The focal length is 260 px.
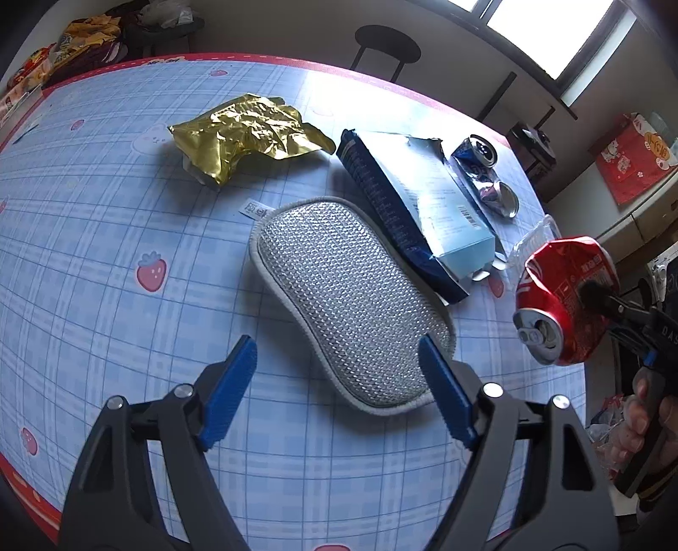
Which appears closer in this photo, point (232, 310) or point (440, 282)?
point (232, 310)

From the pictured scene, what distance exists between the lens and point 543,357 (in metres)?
0.149

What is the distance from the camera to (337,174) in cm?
22.7

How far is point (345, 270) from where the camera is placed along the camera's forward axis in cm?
16.5

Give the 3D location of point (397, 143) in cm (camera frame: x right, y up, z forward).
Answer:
(5.5, 12.3, 22.4)

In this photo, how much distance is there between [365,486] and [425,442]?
52 millimetres

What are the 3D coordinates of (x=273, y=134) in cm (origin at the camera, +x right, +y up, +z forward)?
(-5.5, 11.6, 19.4)

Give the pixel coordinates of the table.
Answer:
(106, 221)

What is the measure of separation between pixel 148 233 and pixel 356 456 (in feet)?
0.691

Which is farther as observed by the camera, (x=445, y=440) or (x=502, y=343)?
(x=502, y=343)

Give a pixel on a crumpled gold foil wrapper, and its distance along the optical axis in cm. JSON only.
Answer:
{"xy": [246, 136], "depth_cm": 17.9}

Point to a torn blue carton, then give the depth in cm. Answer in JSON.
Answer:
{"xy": [415, 204], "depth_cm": 19.5}

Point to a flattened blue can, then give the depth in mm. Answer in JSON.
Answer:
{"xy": [487, 174], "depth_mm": 299}

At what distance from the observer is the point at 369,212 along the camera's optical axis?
0.217 metres

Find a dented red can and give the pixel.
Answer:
(559, 297)

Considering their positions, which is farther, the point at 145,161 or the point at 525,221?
the point at 525,221

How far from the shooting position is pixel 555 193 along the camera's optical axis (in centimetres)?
129.3

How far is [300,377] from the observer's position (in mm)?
147

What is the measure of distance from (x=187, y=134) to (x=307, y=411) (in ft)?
0.751

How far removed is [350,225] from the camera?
0.602 ft

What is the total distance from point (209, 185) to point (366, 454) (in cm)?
22.6

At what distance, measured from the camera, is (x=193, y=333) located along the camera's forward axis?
0.139 metres
